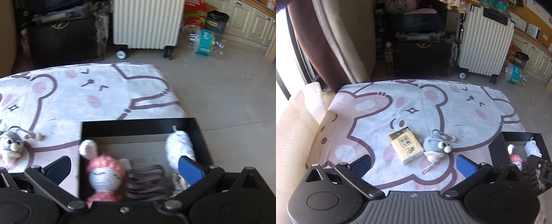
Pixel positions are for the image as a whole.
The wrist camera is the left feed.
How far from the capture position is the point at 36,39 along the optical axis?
616 mm

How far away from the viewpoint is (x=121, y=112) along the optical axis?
14.44 inches

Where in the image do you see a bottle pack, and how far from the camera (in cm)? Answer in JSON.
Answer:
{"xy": [203, 40], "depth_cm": 89.4}

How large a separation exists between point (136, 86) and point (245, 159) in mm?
483

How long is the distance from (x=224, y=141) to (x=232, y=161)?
88 millimetres

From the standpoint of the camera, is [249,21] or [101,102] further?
[249,21]

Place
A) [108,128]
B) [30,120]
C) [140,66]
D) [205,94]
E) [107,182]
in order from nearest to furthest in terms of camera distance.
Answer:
[107,182]
[108,128]
[30,120]
[140,66]
[205,94]

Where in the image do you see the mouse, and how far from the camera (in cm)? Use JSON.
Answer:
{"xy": [11, 143], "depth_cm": 23.0}

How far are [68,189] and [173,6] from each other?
0.835 metres

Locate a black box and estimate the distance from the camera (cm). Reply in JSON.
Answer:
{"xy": [140, 125], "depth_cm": 28.1}

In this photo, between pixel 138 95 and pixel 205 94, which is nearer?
pixel 138 95

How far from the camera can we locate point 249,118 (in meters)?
0.654

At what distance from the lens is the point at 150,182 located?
0.221 m

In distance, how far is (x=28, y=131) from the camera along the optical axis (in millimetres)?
304

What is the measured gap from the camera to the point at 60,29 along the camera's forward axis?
24.51 inches

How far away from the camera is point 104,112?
363 millimetres

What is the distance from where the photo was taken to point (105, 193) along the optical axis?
0.651ft

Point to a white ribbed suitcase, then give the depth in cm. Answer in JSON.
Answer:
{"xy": [148, 6], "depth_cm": 67.0}

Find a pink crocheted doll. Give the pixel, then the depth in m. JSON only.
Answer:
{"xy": [105, 171], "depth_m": 0.208}

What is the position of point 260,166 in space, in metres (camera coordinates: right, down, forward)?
(0.484, 0.205, 0.495)

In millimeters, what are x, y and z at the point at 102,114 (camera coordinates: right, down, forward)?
(-78, 5, 358)

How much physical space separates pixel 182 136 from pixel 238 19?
1599 millimetres
